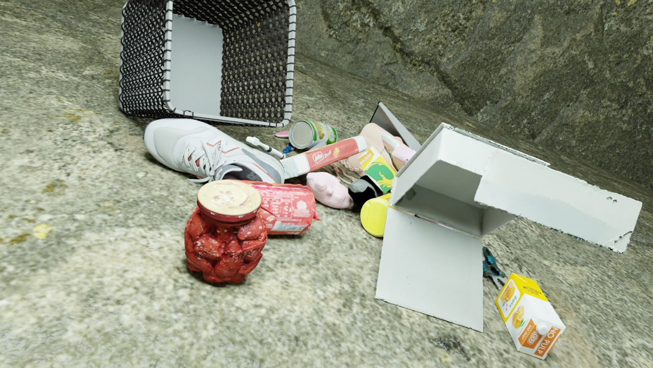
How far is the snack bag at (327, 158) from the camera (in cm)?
91.0
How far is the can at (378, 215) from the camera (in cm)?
83.8
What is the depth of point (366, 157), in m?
0.964
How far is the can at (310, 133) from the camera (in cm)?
109.2
